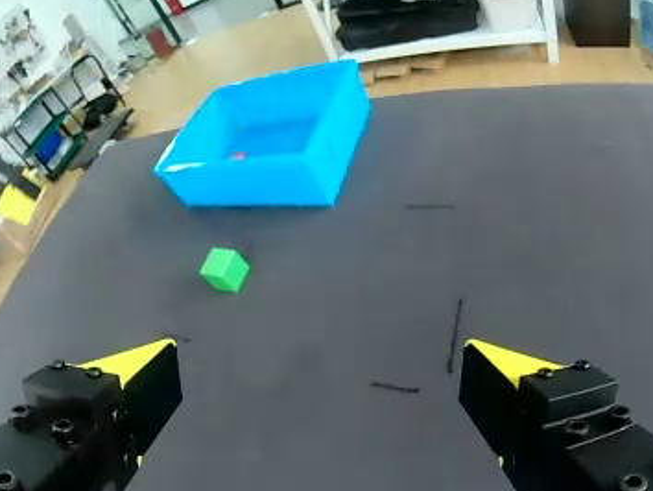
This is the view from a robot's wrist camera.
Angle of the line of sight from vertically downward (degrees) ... 43
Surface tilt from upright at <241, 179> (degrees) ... 3
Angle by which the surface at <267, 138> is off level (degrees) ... 4
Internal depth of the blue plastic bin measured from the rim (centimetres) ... 7.1
